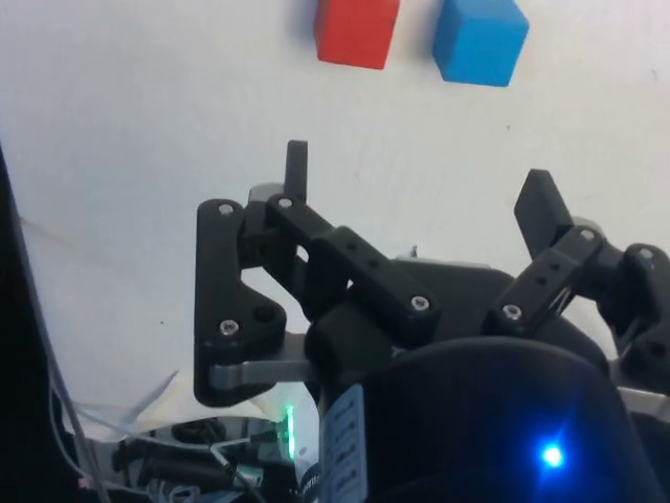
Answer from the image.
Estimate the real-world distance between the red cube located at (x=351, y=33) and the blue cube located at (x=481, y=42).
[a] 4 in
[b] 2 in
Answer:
a
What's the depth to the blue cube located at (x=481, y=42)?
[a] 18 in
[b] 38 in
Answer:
a
